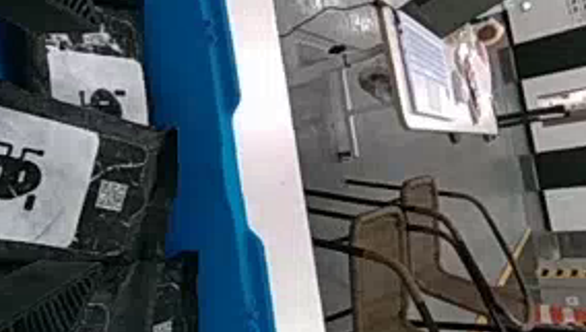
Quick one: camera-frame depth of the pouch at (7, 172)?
0.187 m
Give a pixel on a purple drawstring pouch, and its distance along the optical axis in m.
no purple drawstring pouch in this image
